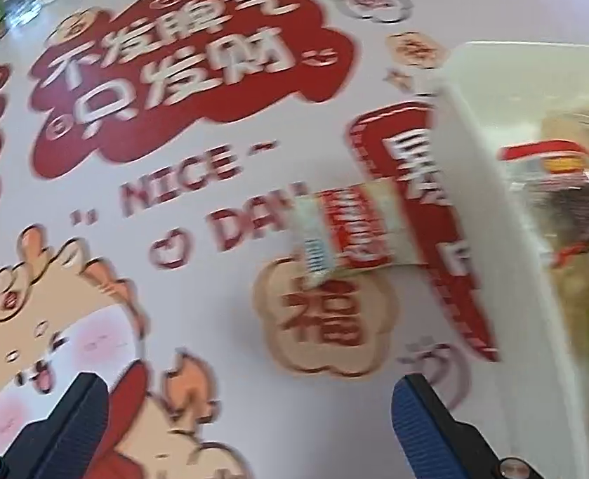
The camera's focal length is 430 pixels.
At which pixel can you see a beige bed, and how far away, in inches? I don't see any beige bed in this image.
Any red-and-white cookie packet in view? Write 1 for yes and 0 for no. 1
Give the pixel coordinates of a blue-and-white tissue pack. I can't find the blue-and-white tissue pack in this picture.
